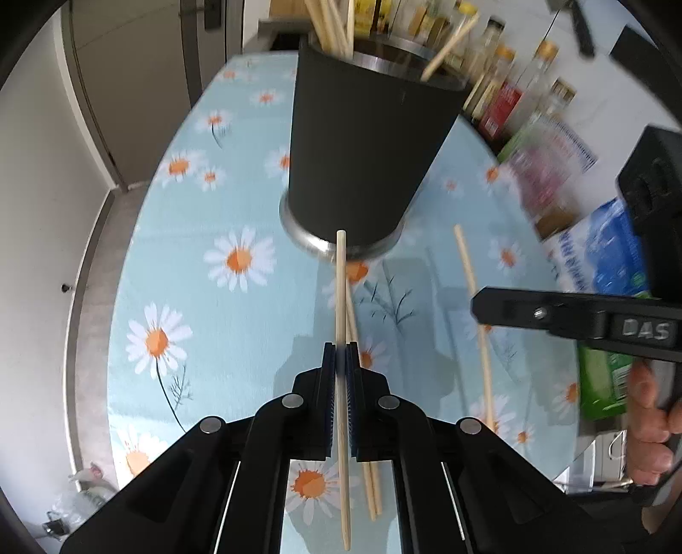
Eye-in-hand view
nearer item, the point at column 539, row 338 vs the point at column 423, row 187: point at column 539, row 338
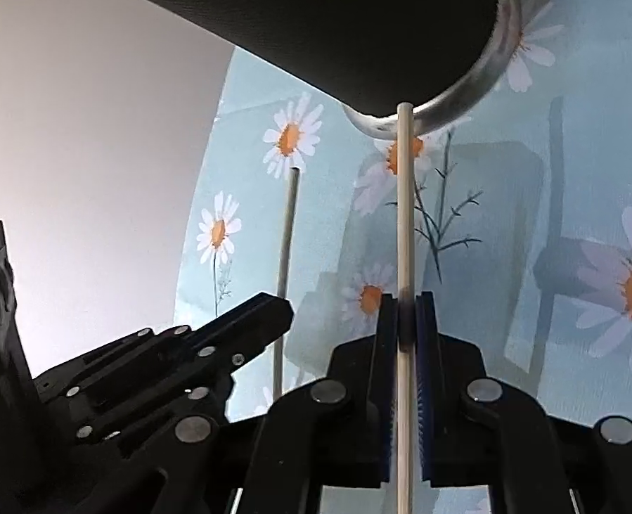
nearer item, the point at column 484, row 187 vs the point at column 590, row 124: point at column 590, row 124
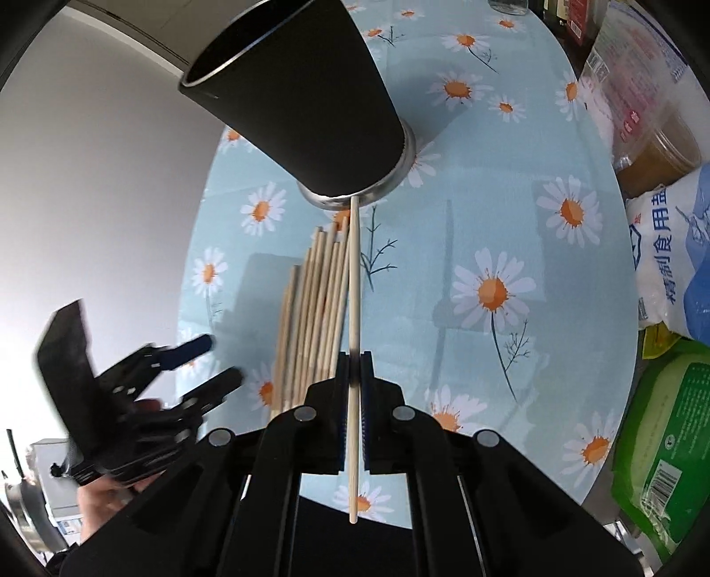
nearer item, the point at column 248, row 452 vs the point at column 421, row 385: point at column 248, row 452
